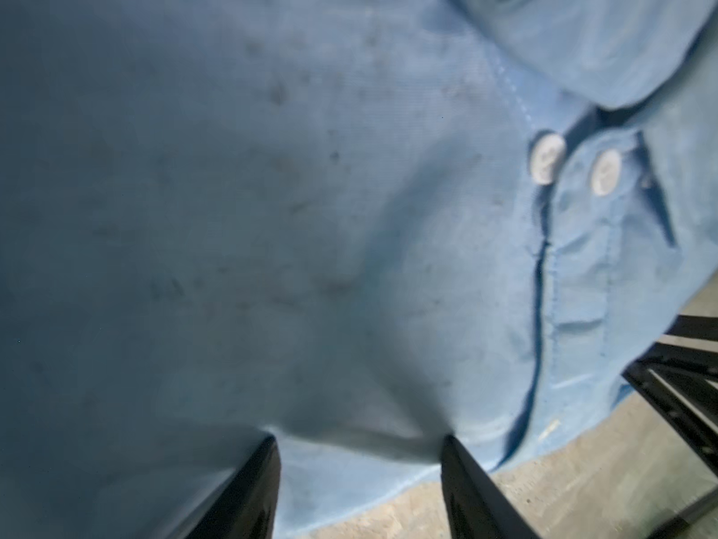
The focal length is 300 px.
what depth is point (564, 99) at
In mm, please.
Estimated at 74 millimeters.

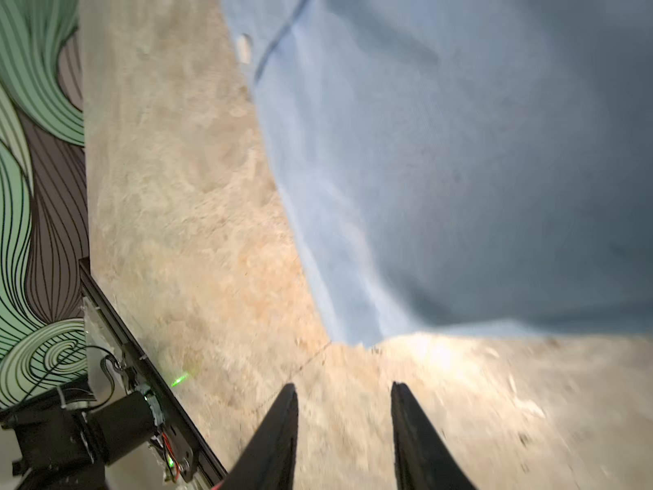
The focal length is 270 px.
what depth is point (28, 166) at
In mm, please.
Estimated at 443 millimeters.

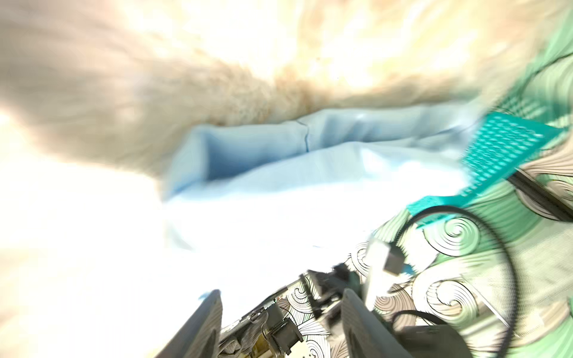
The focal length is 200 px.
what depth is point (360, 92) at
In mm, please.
Estimated at 111 millimeters.

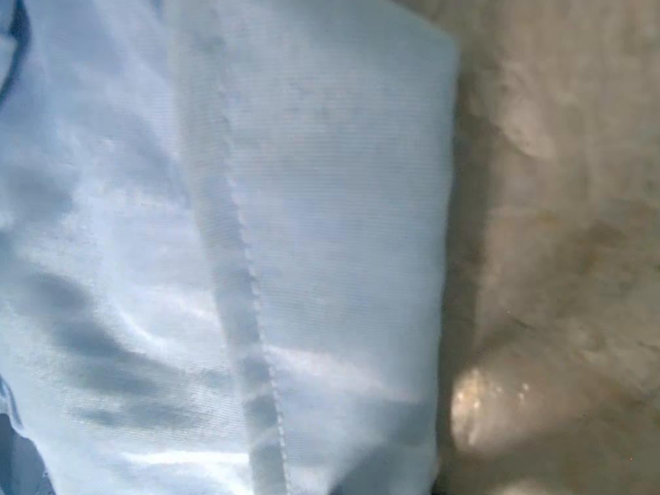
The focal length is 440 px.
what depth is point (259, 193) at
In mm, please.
Estimated at 72 millimeters.

